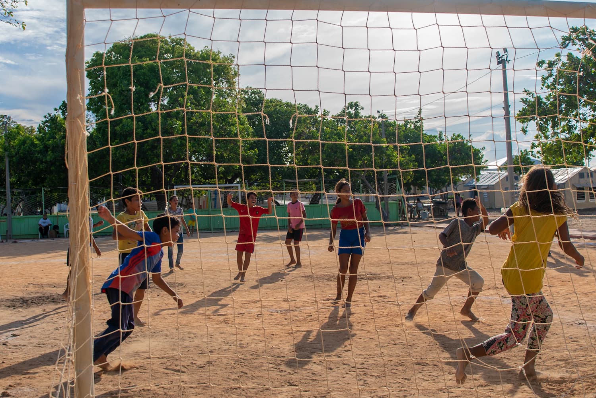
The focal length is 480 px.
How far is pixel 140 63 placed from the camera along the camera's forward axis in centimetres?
309

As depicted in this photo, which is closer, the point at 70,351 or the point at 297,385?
the point at 70,351

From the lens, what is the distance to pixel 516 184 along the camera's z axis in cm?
2925

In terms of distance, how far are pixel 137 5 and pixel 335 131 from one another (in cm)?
1767

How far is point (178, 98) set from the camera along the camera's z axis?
20.3 meters

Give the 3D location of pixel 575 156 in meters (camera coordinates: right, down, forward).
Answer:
(3.91, -0.60, 6.63)

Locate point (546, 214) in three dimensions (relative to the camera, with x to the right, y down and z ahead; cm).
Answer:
(185, 11, 352)

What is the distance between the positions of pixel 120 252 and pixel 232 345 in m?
1.48

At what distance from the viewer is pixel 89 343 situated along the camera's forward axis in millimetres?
3199

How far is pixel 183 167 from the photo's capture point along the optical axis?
2223 centimetres

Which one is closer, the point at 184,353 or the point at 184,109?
the point at 184,109

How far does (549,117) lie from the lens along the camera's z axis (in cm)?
485

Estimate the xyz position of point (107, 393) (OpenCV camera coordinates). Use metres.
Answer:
(-1.48, 1.51, 3.77)

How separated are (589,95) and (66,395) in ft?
60.6

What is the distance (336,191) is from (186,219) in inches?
639

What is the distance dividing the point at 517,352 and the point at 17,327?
18.4ft

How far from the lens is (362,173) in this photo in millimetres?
28582

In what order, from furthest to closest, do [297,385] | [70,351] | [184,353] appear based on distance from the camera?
[184,353] > [297,385] > [70,351]

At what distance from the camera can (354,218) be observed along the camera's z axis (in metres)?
6.17

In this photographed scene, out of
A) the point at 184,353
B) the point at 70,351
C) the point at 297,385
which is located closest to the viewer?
the point at 70,351

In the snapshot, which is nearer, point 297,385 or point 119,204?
point 297,385

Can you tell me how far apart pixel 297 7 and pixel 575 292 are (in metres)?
4.45

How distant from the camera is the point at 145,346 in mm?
4904
